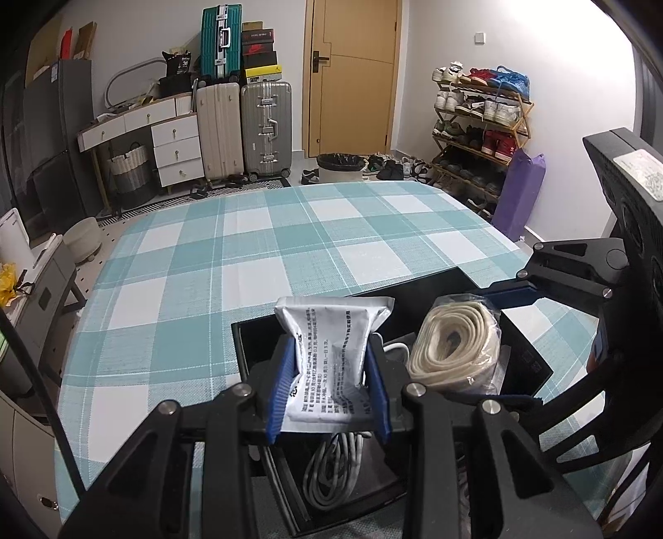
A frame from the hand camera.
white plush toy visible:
no
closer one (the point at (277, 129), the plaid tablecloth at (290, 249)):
plaid tablecloth at (290, 249)
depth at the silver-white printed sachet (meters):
0.128
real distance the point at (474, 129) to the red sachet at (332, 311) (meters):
no red sachet in view
